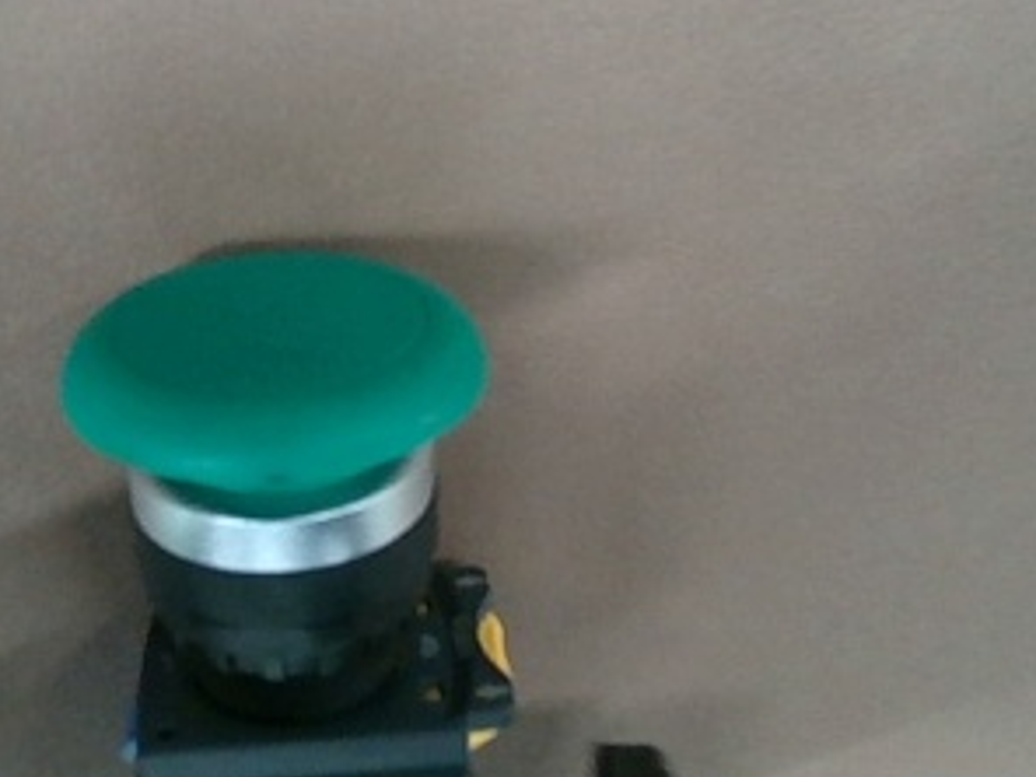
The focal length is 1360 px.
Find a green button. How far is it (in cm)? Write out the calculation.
Pixel: (271, 386)
Opposite edges: (64, 383), (484, 383)
Apparent span = 484 - 64 = 420 px
Actual span ≈ 3.7 cm
Depth = focal length · actual span / apparent span = 1360 · 3.7 / 420 = 12.0 cm
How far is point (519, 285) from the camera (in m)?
0.143
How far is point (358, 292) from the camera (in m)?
0.128
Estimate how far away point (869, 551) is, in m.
0.155
